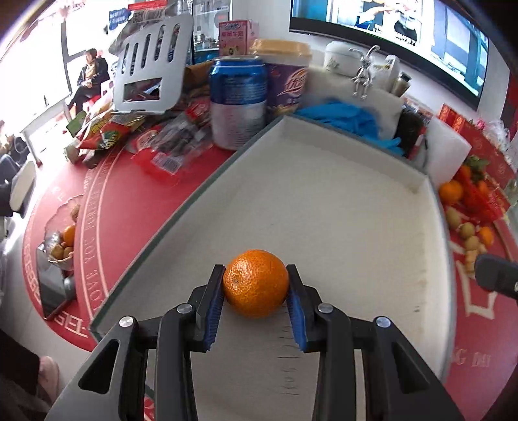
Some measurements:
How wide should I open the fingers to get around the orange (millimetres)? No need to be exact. The orange is approximately 36 mm in width.
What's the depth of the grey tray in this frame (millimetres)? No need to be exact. The distance from the camera to the grey tray comes out to 191 mm.
